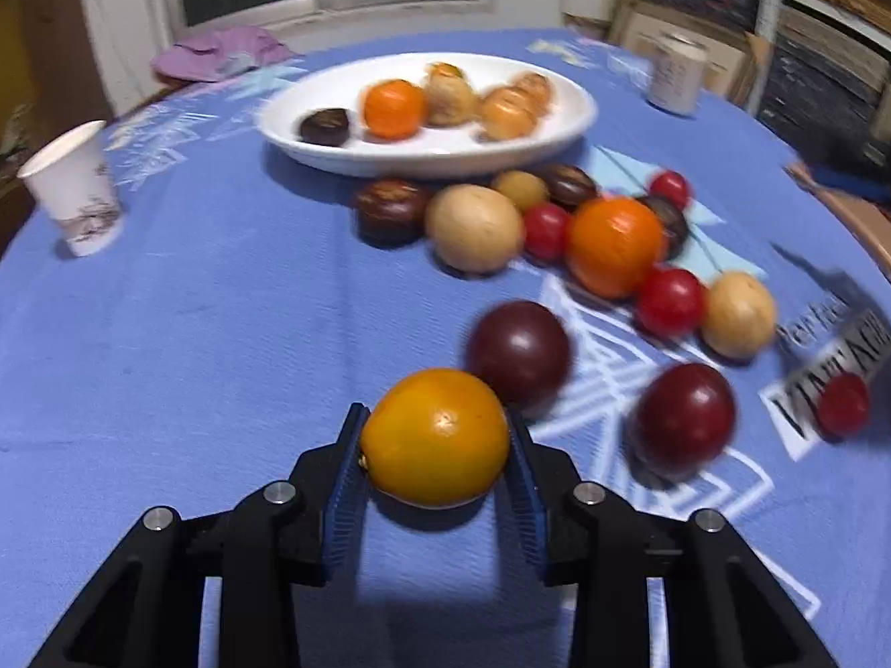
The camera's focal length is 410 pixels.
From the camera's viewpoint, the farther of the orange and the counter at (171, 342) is the orange.
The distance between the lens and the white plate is 11 inches.
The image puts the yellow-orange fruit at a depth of 4 inches.
